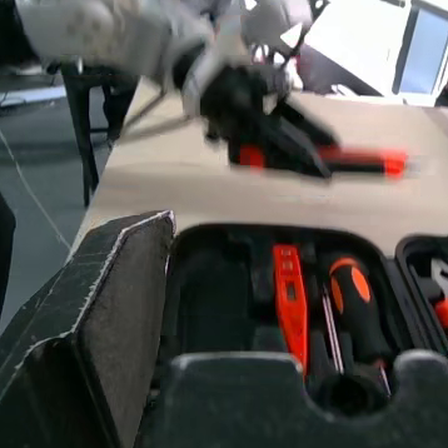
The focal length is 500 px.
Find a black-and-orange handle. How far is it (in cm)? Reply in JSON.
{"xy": [354, 299], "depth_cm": 29.0}
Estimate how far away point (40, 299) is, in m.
0.063
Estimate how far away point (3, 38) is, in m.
0.316
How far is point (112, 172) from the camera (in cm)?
42.7
